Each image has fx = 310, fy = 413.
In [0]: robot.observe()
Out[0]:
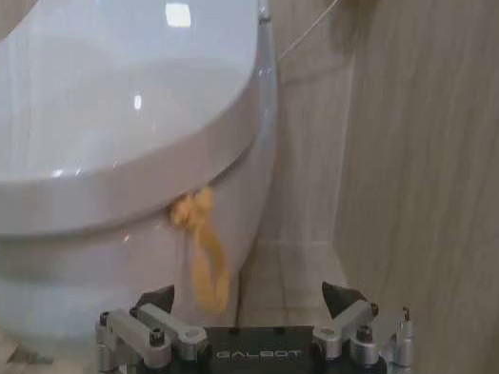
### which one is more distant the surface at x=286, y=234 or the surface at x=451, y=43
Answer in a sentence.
In this photo, of the surface at x=286, y=234 and the surface at x=451, y=43, the more distant one is the surface at x=286, y=234.

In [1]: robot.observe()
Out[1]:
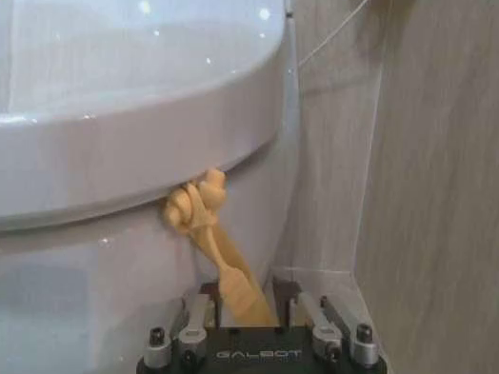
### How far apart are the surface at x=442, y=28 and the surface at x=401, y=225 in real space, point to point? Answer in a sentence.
The actual distance between the surface at x=442, y=28 and the surface at x=401, y=225 is close to 12.1 inches.

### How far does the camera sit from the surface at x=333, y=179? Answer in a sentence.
Looking through the camera, the surface at x=333, y=179 is about 31.5 inches away.

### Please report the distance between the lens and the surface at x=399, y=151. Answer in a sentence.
The range from the camera to the surface at x=399, y=151 is 28.9 inches.

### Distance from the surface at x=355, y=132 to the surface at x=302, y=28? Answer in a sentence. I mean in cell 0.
Taking depth into account, the surface at x=302, y=28 and the surface at x=355, y=132 are 10.2 inches apart.

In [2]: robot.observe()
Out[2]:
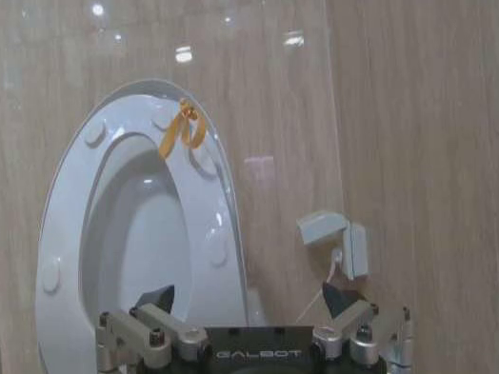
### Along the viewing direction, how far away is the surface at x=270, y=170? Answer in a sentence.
Relative to the camera, the surface at x=270, y=170 sits at a depth of 35.1 inches.

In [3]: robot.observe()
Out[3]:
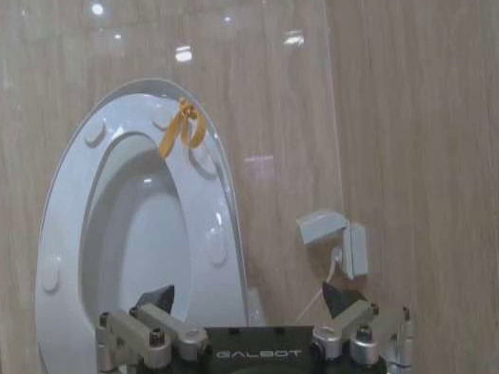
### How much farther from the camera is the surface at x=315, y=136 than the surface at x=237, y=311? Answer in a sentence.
The depth gap between the surface at x=237, y=311 and the farther surface at x=315, y=136 is 16.2 inches.

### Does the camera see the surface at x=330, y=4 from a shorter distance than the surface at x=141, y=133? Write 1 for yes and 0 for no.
0

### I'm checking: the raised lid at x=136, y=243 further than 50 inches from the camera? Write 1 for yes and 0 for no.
0

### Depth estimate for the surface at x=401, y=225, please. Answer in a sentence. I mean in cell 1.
The camera depth at the surface at x=401, y=225 is 27.3 inches.

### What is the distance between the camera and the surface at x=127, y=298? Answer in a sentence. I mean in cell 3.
Relative to the camera, the surface at x=127, y=298 sits at a depth of 23.9 inches.

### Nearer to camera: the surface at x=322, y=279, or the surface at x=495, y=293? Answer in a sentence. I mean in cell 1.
In the depth comparison of the surface at x=322, y=279 and the surface at x=495, y=293, the closer one is the surface at x=495, y=293.

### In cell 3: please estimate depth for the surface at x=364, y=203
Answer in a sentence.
From the look of it, the surface at x=364, y=203 is 31.4 inches from the camera.

